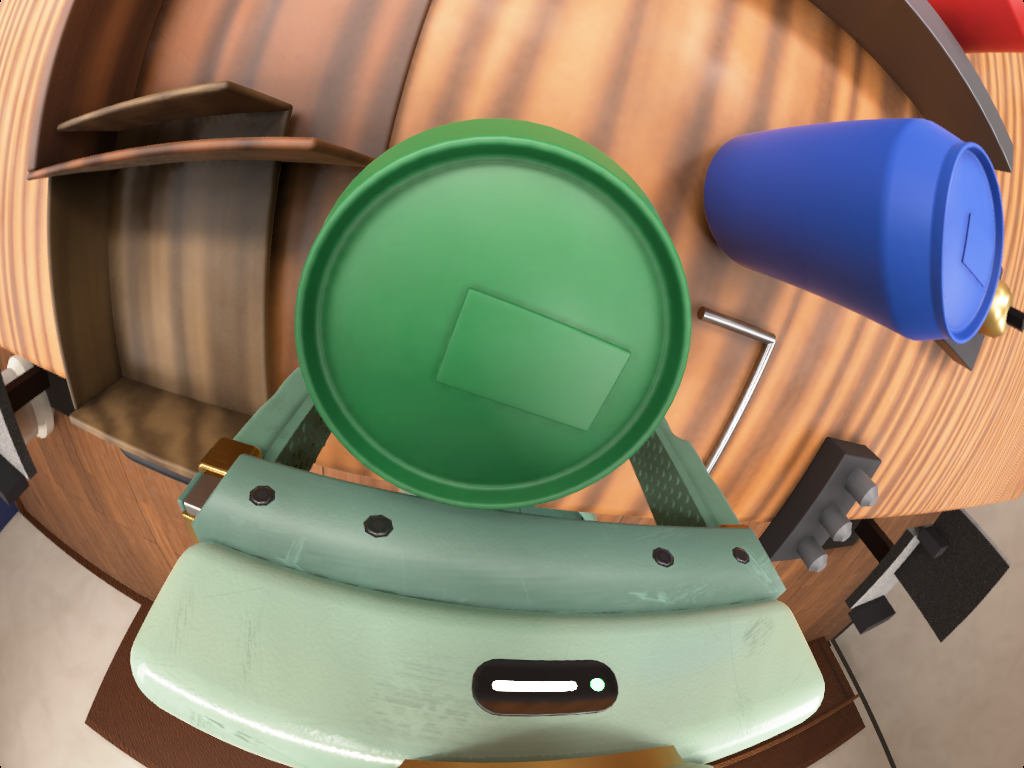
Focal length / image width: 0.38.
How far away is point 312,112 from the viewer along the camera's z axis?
4.75 inches

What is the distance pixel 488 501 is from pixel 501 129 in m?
0.056

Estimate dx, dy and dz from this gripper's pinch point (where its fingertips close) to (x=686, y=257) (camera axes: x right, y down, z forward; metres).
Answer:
(0.087, -0.062, 0.009)

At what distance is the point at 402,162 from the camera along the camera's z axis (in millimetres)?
37

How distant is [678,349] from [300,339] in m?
0.052

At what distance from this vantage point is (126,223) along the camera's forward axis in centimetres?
11.9

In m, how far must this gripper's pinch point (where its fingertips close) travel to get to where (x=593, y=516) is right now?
0.452

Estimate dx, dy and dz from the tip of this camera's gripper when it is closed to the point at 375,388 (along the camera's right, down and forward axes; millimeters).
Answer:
(-14, -2, -99)

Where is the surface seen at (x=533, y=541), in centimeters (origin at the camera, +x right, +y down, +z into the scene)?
(0.4, 2.6, 6.1)

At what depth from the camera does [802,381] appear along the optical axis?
19.5 centimetres

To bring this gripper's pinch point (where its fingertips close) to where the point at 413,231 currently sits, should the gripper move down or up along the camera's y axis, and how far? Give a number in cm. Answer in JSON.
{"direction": "up", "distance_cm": 2.1}

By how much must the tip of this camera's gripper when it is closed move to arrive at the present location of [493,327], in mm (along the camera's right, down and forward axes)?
(3, -10, -104)

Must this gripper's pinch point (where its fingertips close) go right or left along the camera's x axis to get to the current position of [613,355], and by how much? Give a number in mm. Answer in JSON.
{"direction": "right", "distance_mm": 19}

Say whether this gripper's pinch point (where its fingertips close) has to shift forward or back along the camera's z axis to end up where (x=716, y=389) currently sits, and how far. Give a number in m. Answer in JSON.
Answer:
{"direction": "forward", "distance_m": 0.041}

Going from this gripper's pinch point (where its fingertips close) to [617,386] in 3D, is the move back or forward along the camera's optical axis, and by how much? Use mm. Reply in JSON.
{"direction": "back", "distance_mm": 98}

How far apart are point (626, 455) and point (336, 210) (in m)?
0.053

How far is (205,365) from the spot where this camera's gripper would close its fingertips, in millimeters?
158

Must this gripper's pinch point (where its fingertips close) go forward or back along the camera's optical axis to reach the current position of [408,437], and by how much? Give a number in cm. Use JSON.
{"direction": "back", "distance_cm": 9.5}

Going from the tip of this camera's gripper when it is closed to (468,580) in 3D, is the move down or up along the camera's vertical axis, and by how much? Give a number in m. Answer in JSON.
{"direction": "down", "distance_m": 0.026}

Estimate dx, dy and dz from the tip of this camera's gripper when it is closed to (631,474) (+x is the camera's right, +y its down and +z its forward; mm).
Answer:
(76, 51, 64)
